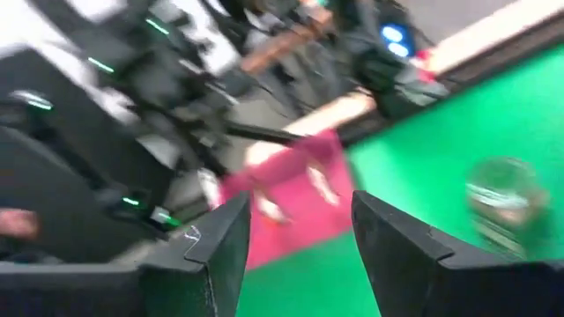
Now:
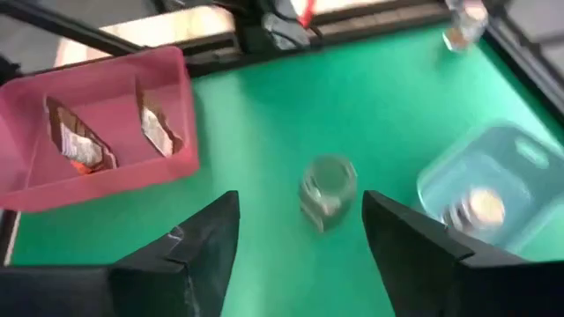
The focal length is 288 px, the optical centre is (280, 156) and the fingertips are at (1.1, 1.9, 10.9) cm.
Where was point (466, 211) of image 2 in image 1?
out of view
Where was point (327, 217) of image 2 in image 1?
[516, 225]
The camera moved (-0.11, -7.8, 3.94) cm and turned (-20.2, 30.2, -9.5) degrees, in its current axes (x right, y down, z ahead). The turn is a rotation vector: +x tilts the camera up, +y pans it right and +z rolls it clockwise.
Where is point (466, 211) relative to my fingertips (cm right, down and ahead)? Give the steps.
Match in image 1: out of view, so can't triangulate
Depth ≈ 28.0 cm
Right of the camera ≈ 18.4 cm
Down from the camera ≈ 5.5 cm
From the fingertips = (right, down, depth) - fingertips = (18.4, 5.5, 28.0) - (1.1, 1.9, 10.9) = (17.3, 3.6, 17.1) cm
Would closing now pinch that exact spot? no
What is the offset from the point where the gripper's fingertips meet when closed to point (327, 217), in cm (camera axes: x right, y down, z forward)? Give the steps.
Match in image 1: (516, 225)
Lens distortion: small
With the camera's turn undone = (516, 225) rotated by (20.2, -30.2, 9.5) degrees = (320, 135)
Parallax in y = 135 - 217 = -82 px
Pixels from centre = 135 - 156 = -21 px
Depth = (focal length * move down - pixels from centre * move ahead) / parallax = (288 * (-7.8) - (-21) * 3.94) / (-82) = (-2246.4 - (-82.74)) / (-82) = -2163.66 / (-82) = 26.4 cm
Right of the camera = (x - centre x) * depth / focal length = (327 - 280) * 26.4 / 288 = 4.3 cm
Down from the camera = (y - centre y) * depth / focal length = (217 - 156) * 26.4 / 288 = 5.6 cm
From the fingertips = (right, down, depth) - fingertips = (4.3, 5.6, 26.4) - (1.1, 1.9, 10.9) = (3.2, 3.7, 15.5) cm
Would closing now pinch that exact spot? no
